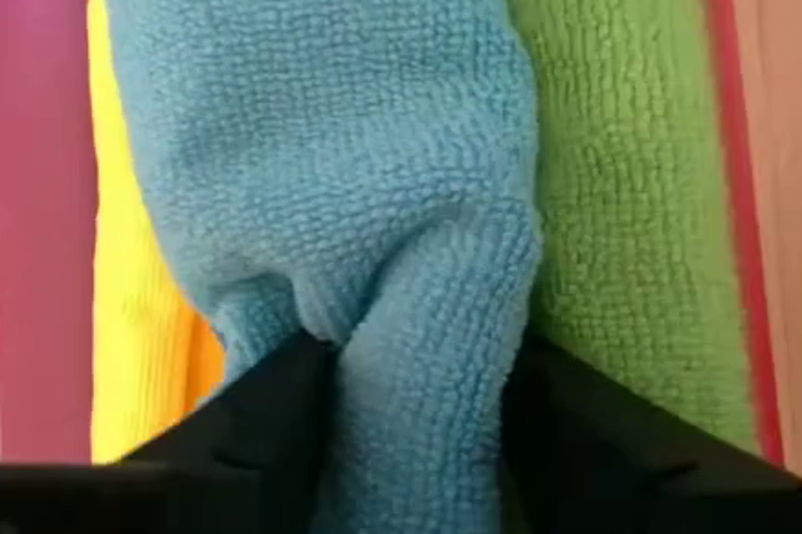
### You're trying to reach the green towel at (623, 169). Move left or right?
Right

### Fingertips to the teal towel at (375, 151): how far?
Around 41 mm

